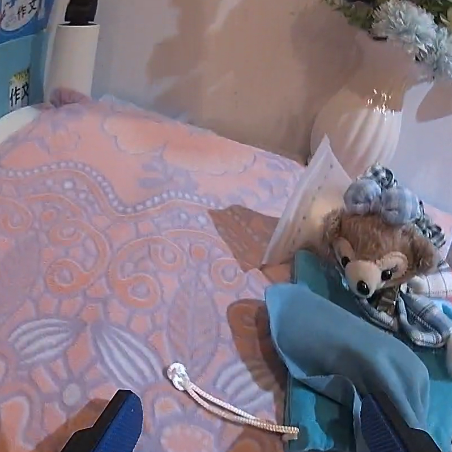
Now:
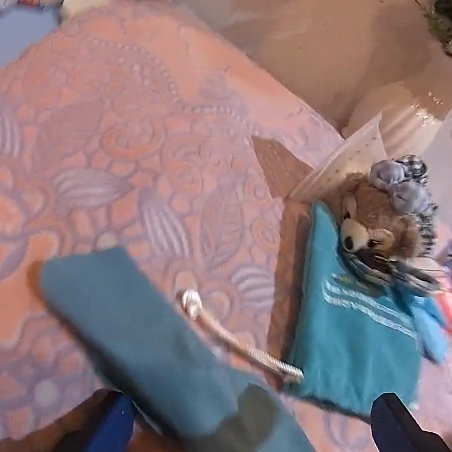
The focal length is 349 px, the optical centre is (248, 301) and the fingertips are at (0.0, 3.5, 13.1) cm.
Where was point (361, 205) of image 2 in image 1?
[355, 241]
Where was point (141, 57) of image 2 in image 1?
[70, 171]
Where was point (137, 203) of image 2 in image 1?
[92, 341]
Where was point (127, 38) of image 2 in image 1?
[52, 156]
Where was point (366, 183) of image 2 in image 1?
[347, 216]
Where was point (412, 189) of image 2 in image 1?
[396, 195]
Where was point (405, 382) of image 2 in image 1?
[432, 419]
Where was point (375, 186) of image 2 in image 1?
[358, 213]
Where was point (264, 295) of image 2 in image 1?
[258, 390]
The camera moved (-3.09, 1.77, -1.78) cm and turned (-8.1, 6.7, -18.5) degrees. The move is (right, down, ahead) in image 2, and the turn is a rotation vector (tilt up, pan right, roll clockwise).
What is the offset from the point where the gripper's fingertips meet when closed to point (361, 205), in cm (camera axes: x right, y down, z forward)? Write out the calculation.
Same point in image 1: (355, 241)
Lens distortion: too large to triangulate
Estimated depth ≈ 19.7 cm
Right of the camera ≈ 6.8 cm
Down from the camera ≈ -5.8 cm
Offset = (right, down, depth) - fingertips = (6.8, -5.8, 19.7) - (0.0, 3.5, 13.1) = (6.8, -9.3, 6.6) cm
Would closing now pinch that exact spot? no
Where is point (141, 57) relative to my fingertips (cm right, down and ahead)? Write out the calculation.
Same point in image 1: (70, 171)
Lens distortion: large, but it mostly cancels out here
Corrected for the turn = (70, 171) rotated by (8.1, -6.7, 18.5) degrees = (67, 35)
Parallax in x = 67 - 141 = -74 px
Pixels from centre = 67 - 248 = -181 px
Depth = (focal length × move right - pixels from centre × move ahead) / parallax = (349 × (-3.09) - (-181) × (-1.78)) / (-74) = (-1078.41 - 322.18) / (-74) = -1400.59 / (-74) = 18.9 cm
Right of the camera ≈ -7.4 cm
Down from the camera ≈ -16.9 cm
Offset = (right, down, depth) - fingertips = (-7.4, -16.9, 18.9) - (0.0, 3.5, 13.1) = (-7.4, -20.4, 5.8) cm
Would closing now pinch that exact spot? no
